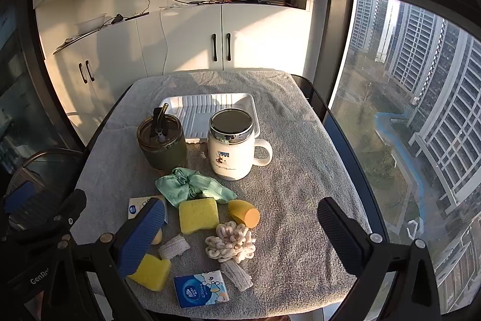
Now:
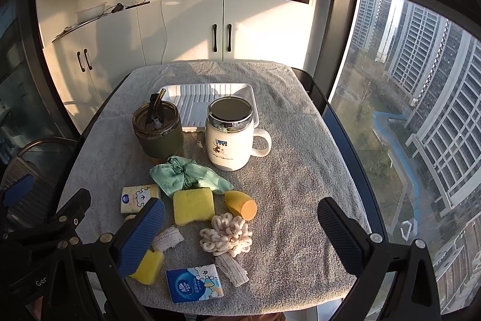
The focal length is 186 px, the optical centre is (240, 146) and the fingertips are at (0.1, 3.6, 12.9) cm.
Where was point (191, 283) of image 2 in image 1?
[198, 288]
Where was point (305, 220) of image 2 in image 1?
[307, 226]
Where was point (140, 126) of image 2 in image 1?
[144, 139]
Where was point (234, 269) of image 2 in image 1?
[238, 275]
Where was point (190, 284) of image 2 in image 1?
[196, 289]
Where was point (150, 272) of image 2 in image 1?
[157, 278]
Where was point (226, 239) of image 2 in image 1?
[230, 246]
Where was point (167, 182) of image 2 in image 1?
[172, 193]
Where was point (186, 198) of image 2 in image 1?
[191, 208]
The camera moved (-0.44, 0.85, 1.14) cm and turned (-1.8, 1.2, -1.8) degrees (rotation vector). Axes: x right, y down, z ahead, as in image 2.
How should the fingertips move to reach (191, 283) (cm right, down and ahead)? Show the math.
Same point in image 1: (198, 288)
Lens distortion: too large to triangulate
Depth ≈ 19.7 cm
Right of the camera ≈ -6.6 cm
Down from the camera ≈ 18.8 cm
From the fingertips = (right, down, depth) - fingertips = (-6.6, 18.8, 19.7) - (0.1, 3.6, 12.9) = (-6.7, 15.2, 6.8) cm
Between the fingers? no
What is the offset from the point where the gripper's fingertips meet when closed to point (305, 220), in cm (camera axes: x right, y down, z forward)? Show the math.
Same point in image 1: (307, 226)
Lens distortion: too large to triangulate
Depth ≈ 29.5 cm
Right of the camera ≈ 11.6 cm
Down from the camera ≈ 13.1 cm
From the fingertips = (right, down, depth) - fingertips = (11.6, 13.1, 29.5) - (0.1, 3.6, 12.9) = (11.5, 9.5, 16.6) cm
Between the fingers? no
